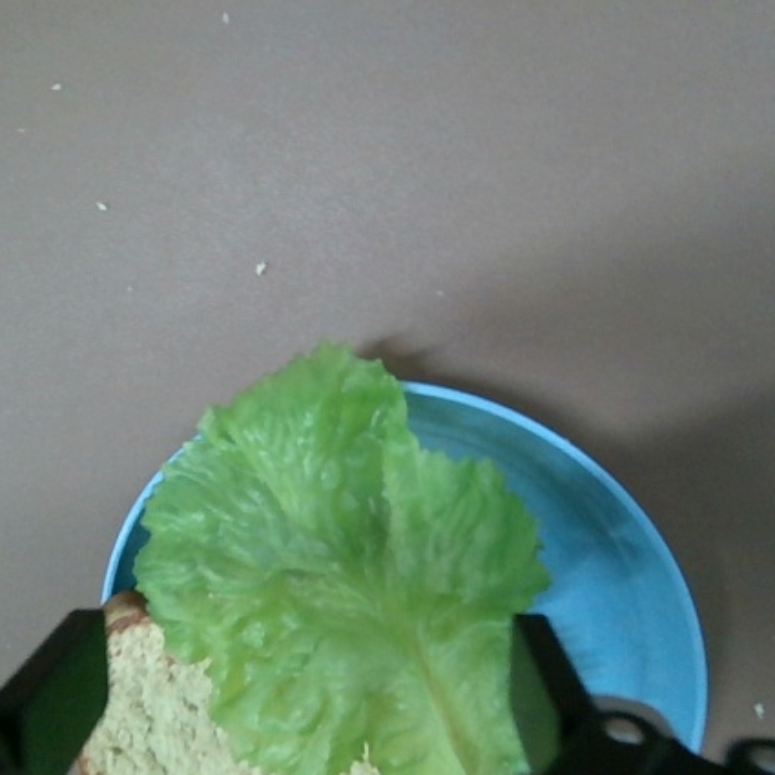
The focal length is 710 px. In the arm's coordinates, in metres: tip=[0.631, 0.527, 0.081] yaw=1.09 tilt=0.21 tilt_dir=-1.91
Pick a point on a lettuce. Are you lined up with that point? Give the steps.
Lettuce: pixel (340, 573)
Spot straight below the gripper: (317, 631)
Error right in the picture ~ 0.006 m
Error up in the picture ~ 0.014 m
Picture right, in the arm's axes = (cos(yaw), sin(yaw)) = (cos(1.09), sin(1.09)) = (0.462, 0.887)
Picture up, in the arm's axes = (-sin(yaw), cos(yaw)) = (-0.887, 0.462)
Move = error right * picture right + error up * picture up = 0.006 * (0.462, 0.887) + 0.014 * (-0.887, 0.462) = (-0.010, 0.012) m
Goal = tip + move = (0.631, 0.527) + (-0.010, 0.012) = (0.621, 0.539) m
Length of the move = sqrt((-0.010)**2 + 0.012**2) = 0.016 m
Lined up (within 0.02 m)? 0.016 < 0.02, so yes
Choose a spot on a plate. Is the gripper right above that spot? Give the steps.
Plate: pixel (626, 573)
Spot straight below the gripper: (317, 631)
Error right in the picture ~ 0.080 m
Error up in the picture ~ -0.011 m, after correcting for the viewing angle (in raw pixels, the point is above the landing spot)
Picture right, in the arm's axes = (cos(yaw), sin(yaw)) = (cos(1.09), sin(1.09)) = (0.462, 0.887)
Picture up, in the arm's axes = (-sin(yaw), cos(yaw)) = (-0.887, 0.462)
Move = error right * picture right + error up * picture up = 0.080 * (0.462, 0.887) + (-0.011) * (-0.887, 0.462) = (0.047, 0.066) m
Goal = tip + move = (0.631, 0.527) + (0.047, 0.066) = (0.678, 0.593) m
Length of the move = sqrt(0.047**2 + 0.066**2) = 0.081 m
Lined up (within 0.02 m)? 0.081 >= 0.02, so no
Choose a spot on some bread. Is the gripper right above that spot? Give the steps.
Bread: pixel (186, 737)
Spot straight below the gripper: (317, 631)
Error right in the picture ~ -0.049 m
Error up in the picture ~ -0.054 m
Picture right, in the arm's axes = (cos(yaw), sin(yaw)) = (cos(1.09), sin(1.09)) = (0.462, 0.887)
Picture up, in the arm's axes = (-sin(yaw), cos(yaw)) = (-0.887, 0.462)
Move = error right * picture right + error up * picture up = -0.049 * (0.462, 0.887) + (-0.054) * (-0.887, 0.462) = (0.025, -0.068) m
Goal = tip + move = (0.631, 0.527) + (0.025, -0.068) = (0.656, 0.459) m
Length of the move = sqrt(0.025**2 + (-0.068)**2) = 0.072 m
Lined up (within 0.02 m)? 0.072 >= 0.02, so no
